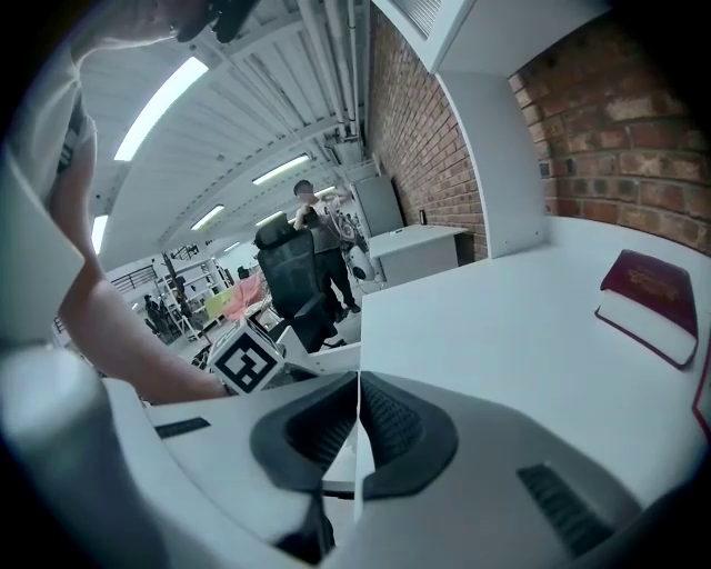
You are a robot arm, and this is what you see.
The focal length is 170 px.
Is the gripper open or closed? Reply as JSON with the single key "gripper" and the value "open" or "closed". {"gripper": "closed"}
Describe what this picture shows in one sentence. A fisheye view from a gripper shows a white desk with a dark red book on it beside a brick wall, with a black office chair and a person standing in a workshop-like room behind.
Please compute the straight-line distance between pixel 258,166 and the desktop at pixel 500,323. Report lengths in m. 3.90 m.
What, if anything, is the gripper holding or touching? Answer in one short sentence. The gripper doesn't appear to be holding anything.
